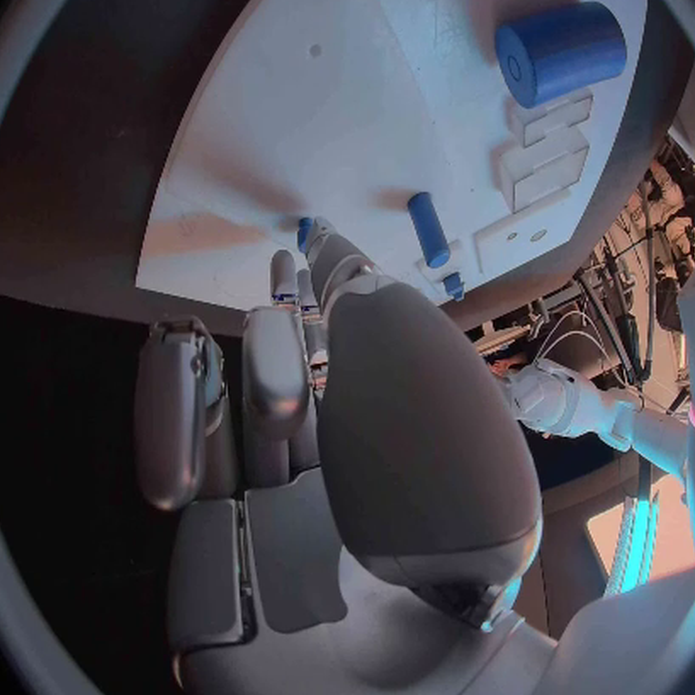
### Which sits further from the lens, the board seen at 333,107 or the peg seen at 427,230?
the peg

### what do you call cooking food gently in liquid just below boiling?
simmering

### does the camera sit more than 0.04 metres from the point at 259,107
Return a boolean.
true

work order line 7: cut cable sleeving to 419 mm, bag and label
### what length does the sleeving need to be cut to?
419 mm

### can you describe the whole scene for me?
a grey robotic hand fills much of the view, with its fingers reaching toward a white board that has blue cylinders and some pale blocks on it. another white robot arm comes in from the right, and there are cables and clutter in the background. the edges of the view are dark and curved, like a fisheye lens.

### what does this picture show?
a robot hand reaching over a white surface with blue cylinders and pale blocks on it.

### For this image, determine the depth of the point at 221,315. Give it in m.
roughly 0.228 metres

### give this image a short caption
robot hand reaching for blue pegs

